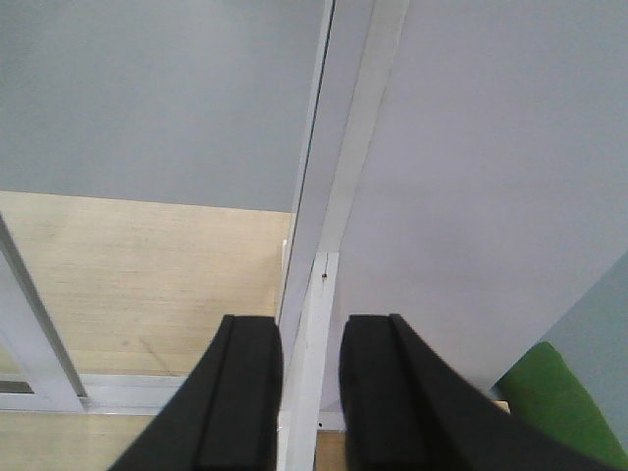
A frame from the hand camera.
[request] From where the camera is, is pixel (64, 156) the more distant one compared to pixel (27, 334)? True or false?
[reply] true
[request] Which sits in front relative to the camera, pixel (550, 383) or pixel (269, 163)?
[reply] pixel (550, 383)
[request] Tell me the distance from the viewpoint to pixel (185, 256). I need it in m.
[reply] ~1.26 m
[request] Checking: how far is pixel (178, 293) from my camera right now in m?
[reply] ~1.19 m
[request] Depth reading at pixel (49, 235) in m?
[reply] ~1.24 m
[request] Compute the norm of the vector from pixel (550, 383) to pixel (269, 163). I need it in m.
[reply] ~1.07 m
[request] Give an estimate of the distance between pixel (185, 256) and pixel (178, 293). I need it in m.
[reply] ~0.12 m
